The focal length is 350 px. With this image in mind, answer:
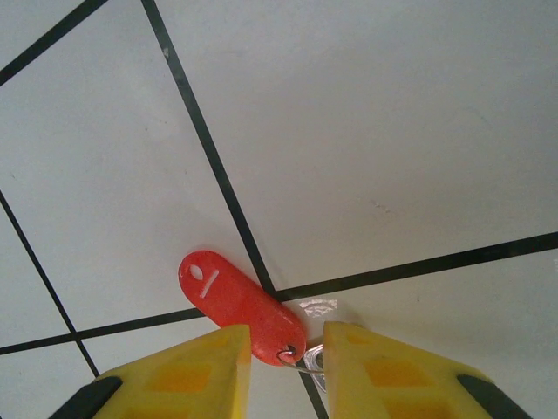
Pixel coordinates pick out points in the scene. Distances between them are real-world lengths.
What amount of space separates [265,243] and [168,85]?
0.054 metres

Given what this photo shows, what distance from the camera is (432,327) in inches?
3.65

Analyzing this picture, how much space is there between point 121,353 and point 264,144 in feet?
0.359

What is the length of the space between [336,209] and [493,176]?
3.7 cm

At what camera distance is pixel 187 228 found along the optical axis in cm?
11.1

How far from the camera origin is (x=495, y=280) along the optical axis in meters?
0.084

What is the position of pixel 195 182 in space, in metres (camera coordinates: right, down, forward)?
(-0.025, -0.009, 0.105)

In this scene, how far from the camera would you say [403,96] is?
79mm

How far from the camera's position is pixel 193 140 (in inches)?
3.96

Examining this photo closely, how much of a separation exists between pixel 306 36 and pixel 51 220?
0.382ft

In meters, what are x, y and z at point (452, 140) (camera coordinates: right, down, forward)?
(0.039, -0.017, 0.078)

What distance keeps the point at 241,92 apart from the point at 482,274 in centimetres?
7.7

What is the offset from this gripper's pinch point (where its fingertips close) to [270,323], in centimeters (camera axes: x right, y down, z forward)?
(-0.5, 0.0, 1.4)

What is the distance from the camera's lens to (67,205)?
0.415ft

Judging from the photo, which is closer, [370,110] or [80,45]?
[370,110]

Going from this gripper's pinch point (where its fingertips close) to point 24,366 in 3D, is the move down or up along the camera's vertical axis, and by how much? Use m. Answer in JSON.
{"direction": "down", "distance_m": 0.042}

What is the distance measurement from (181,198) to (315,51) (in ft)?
0.190

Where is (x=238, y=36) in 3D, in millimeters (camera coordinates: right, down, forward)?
(-10, -45, 87)

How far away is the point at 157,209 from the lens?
112mm

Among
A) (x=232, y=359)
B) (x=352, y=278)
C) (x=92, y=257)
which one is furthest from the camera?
(x=92, y=257)

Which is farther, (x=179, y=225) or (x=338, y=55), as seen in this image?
(x=179, y=225)

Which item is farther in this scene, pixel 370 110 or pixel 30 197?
pixel 30 197

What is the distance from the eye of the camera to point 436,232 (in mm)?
85

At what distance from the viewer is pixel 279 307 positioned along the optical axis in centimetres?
10.6

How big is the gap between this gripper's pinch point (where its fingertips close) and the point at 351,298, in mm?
22

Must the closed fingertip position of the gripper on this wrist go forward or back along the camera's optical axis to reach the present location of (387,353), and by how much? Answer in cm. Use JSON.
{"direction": "back", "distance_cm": 2.0}

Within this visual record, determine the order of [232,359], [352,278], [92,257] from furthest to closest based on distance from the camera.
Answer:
[92,257]
[352,278]
[232,359]
